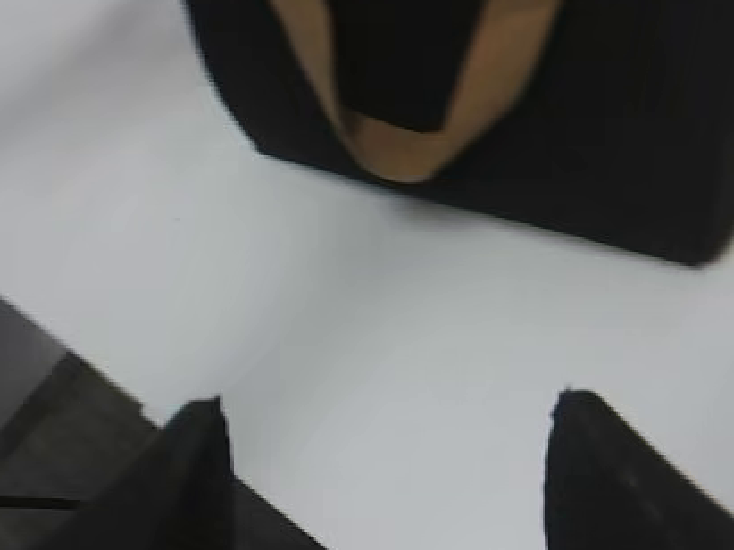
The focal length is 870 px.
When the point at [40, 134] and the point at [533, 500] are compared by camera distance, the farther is the point at [40, 134].
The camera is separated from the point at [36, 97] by 55.1 cm.
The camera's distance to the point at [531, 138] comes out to 35.4 cm.
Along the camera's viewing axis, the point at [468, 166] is 38.3 cm out.
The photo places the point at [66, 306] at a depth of 46.7 cm.
